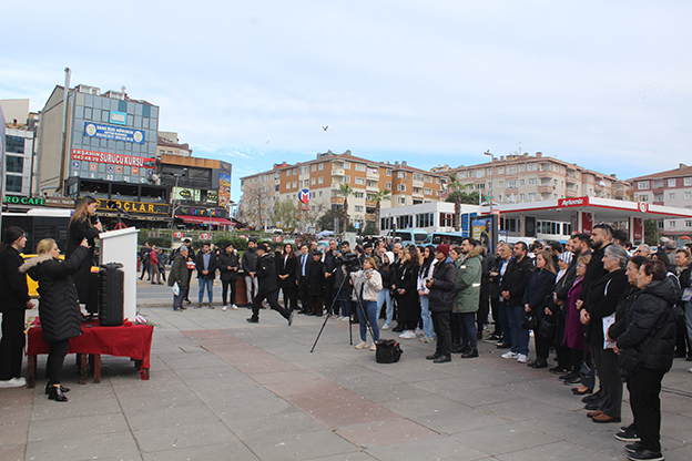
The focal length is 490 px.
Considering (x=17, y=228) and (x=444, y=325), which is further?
(x=444, y=325)

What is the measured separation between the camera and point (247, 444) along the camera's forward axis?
4324mm

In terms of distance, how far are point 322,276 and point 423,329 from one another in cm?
366

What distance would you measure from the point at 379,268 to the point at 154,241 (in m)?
26.0

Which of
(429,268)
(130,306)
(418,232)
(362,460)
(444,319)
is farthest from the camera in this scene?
(418,232)

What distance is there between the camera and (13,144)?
257 ft

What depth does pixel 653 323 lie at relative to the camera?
415 centimetres

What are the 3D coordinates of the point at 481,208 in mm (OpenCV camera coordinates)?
(15106, -2405, 54000)

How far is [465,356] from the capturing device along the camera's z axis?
27.0 feet

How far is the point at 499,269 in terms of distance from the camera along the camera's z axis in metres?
9.93

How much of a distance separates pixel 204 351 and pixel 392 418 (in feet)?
13.7

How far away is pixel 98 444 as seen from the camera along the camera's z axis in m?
4.23

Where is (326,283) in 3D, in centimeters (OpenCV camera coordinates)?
(-53, 145, 1334)

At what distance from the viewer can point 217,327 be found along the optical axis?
35.4ft

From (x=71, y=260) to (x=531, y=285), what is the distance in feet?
21.2

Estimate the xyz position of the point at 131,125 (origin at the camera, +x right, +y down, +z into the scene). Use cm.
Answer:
(-3289, -1606, 7444)

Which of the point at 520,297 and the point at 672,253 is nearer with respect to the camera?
the point at 520,297

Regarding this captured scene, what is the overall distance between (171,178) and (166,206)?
16.7m

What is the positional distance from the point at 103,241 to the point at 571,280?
6.39 meters

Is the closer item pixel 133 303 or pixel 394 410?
pixel 394 410

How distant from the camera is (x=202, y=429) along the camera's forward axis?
15.3 ft

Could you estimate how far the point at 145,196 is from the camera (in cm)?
6425

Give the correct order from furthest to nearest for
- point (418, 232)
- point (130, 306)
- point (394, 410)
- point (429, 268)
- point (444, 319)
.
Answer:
point (418, 232), point (429, 268), point (444, 319), point (130, 306), point (394, 410)
